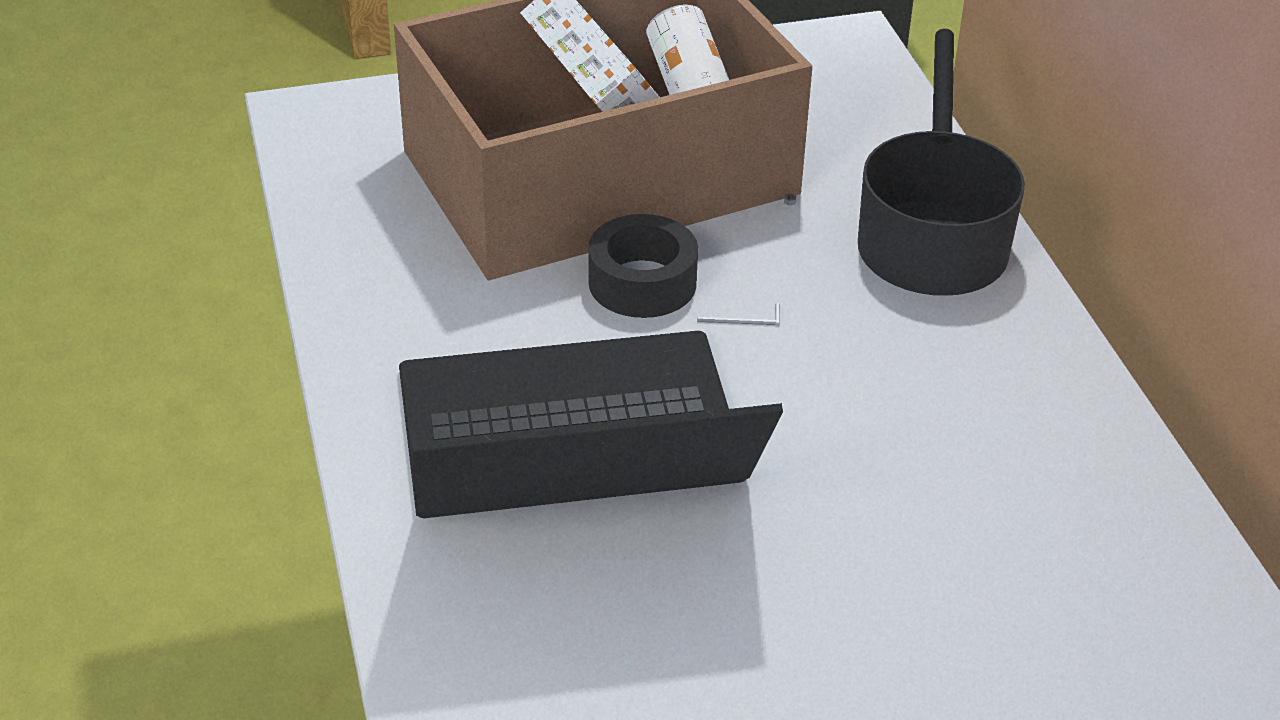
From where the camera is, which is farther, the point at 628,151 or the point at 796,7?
the point at 796,7

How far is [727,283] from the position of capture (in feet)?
6.53

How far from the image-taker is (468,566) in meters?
1.68

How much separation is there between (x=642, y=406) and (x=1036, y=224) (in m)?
0.75

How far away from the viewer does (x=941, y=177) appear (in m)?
2.08

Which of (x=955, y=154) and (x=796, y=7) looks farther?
(x=796, y=7)

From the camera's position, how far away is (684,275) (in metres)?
1.93

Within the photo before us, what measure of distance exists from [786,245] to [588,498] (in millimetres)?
443

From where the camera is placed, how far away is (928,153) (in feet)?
6.75

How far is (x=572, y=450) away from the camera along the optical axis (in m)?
1.60

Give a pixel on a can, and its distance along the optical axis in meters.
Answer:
[685,49], 2.019 meters

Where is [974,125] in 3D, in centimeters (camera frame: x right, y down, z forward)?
(44.4, -31.1, 248.3)

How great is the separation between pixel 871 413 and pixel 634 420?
36.1cm

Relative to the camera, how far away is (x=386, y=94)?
7.375 ft

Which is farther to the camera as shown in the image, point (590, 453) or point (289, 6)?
point (289, 6)

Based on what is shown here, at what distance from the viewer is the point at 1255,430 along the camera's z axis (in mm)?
1910

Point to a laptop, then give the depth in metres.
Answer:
(571, 400), 1.830 metres

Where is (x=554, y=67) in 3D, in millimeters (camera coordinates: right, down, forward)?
(-99, -339, 2166)

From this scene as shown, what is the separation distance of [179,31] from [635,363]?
227.8 cm
